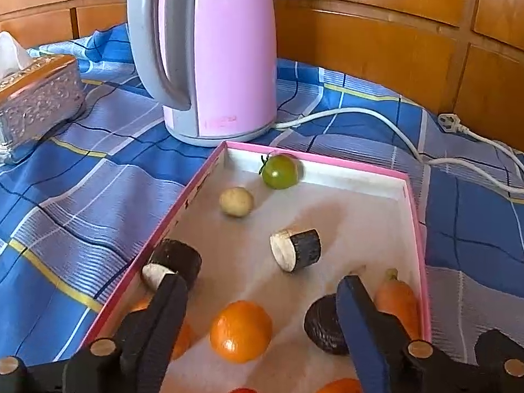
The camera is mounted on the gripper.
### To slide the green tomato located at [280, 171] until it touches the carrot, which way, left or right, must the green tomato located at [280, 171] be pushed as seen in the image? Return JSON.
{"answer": "right"}

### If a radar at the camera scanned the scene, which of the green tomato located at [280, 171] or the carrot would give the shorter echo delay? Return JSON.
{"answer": "the carrot"}

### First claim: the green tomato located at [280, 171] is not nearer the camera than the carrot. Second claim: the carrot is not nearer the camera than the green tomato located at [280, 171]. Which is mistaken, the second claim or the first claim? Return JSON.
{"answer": "the second claim"}

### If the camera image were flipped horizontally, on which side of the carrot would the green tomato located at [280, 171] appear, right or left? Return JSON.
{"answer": "right"}

